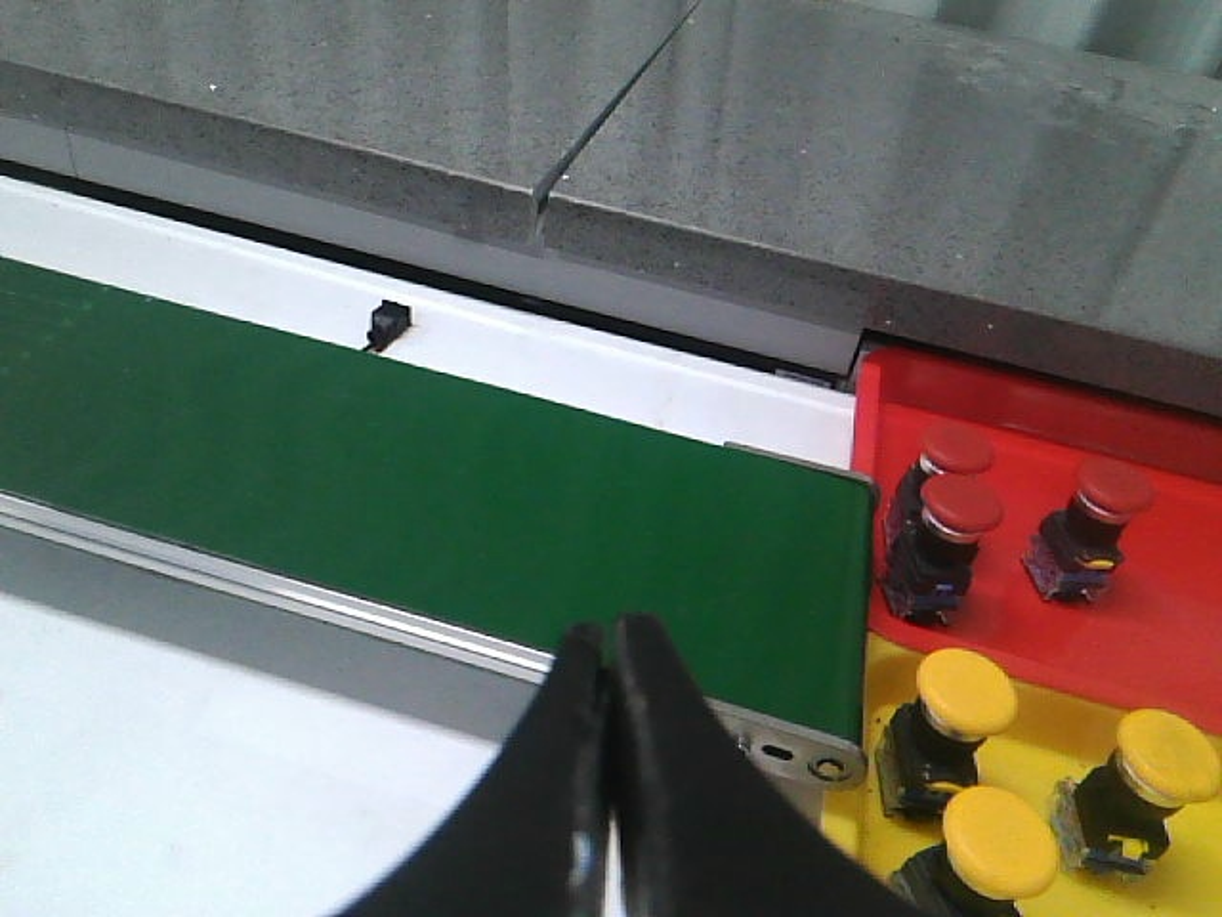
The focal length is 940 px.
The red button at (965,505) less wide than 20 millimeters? No.
